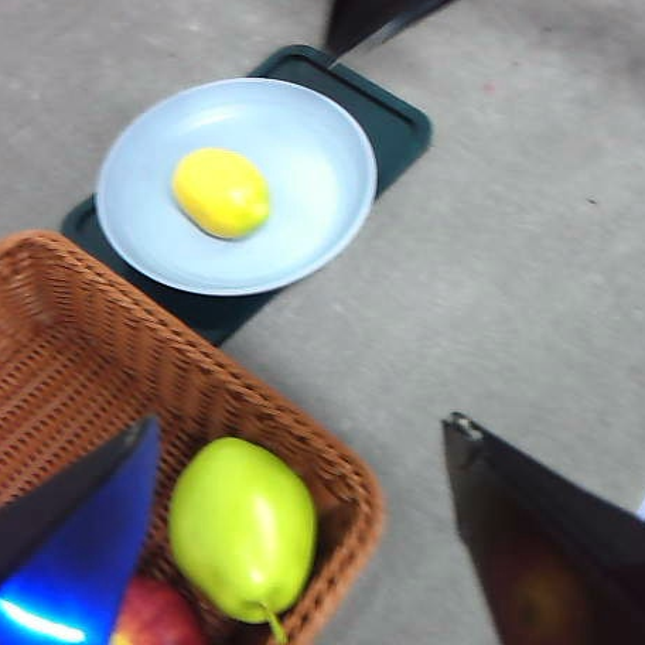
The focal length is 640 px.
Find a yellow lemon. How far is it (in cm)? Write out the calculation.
Pixel: (218, 194)
Endpoints: (189, 154), (255, 230)
Size in pixels = sqrt((255 - 189)**2 + (230 - 154)**2) = 101 px
True size ~ 6.9 cm
Distance = focal length * true size / size in pixels = 640 * 6.9 / 101 = 43.7 cm
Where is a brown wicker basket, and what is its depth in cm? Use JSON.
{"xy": [10, 364], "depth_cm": 42.5}
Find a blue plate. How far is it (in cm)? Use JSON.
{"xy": [320, 178], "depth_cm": 48.8}
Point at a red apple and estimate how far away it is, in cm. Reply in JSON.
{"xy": [157, 618], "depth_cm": 5.5}
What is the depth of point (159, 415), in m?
0.40
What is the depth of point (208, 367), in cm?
35.4
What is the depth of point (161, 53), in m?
0.58
